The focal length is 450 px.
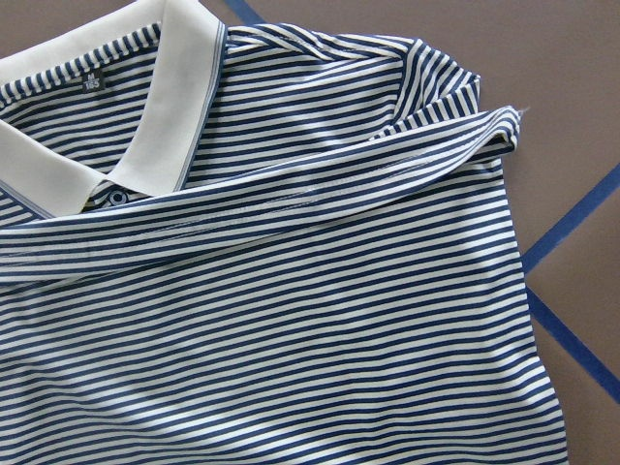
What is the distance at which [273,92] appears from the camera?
0.275 m

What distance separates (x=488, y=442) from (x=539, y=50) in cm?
23.7

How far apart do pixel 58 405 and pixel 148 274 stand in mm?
104

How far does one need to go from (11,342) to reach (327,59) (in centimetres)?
26.8

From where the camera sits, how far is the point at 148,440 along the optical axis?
278 mm

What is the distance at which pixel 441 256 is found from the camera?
0.270m

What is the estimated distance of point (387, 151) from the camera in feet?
0.861

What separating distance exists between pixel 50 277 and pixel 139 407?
0.323 feet

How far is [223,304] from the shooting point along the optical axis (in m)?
0.279

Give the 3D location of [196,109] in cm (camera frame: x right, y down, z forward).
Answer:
(-7.1, -7.5, 27.7)

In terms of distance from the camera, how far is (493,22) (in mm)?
271

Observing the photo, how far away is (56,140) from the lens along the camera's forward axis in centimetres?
28.6

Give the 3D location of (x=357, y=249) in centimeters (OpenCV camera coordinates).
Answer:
(2.8, 1.1, 27.3)

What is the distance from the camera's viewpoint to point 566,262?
0.270 m

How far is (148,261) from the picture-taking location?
0.277 meters

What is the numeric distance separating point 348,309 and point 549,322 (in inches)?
4.81

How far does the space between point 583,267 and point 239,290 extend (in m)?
0.209

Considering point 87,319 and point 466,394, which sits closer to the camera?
point 466,394

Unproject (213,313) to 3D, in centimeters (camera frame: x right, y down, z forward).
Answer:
(-6.1, 5.1, 27.9)
